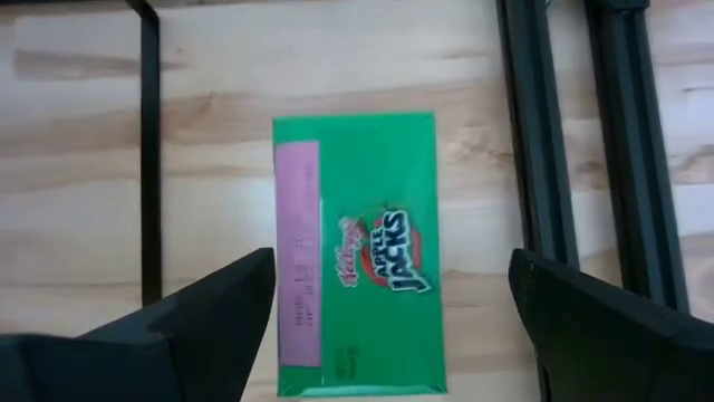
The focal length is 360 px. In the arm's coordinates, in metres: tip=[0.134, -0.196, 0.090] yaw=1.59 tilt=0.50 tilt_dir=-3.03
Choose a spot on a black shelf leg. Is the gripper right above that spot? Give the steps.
Black shelf leg: pixel (147, 145)
Where the gripper would land: (397, 264)
Error right in the image ≈ -0.145 m
Error up in the image ≈ 0.067 m
Image right, in the arm's axes = (cos(yaw), sin(yaw)) = (cos(1.59), sin(1.59)) = (-0.019, 1.000)
Image up, in the arm's axes = (-sin(yaw), cos(yaw)) = (-1.000, -0.019)
Move = error right × image right + error up × image up = -0.145 × (-0.019, 1.000) + 0.067 × (-1.000, -0.019) = (-0.064, -0.146) m
Target = tip + move = (0.134, -0.196) + (-0.064, -0.146) = (0.070, -0.342) m
Length of the move = √((-0.064)² + (-0.146)²) = 0.159 m
Lined up (within 0.02 m)? 0.159 ≥ 0.02, so no
